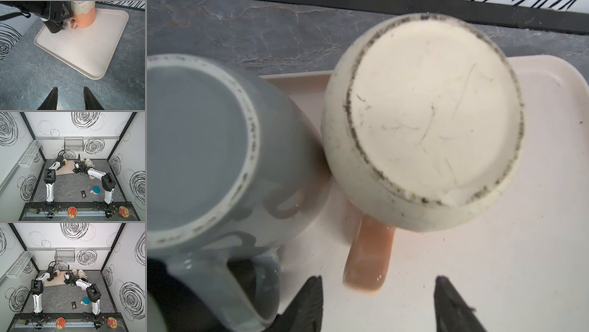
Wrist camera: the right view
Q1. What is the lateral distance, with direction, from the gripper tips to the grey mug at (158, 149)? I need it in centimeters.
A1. left: 6.2 centimeters

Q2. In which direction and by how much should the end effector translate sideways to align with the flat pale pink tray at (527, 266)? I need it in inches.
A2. right: 4.2 inches

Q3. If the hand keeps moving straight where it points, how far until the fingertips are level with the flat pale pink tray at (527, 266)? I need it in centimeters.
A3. about 6.0 centimeters

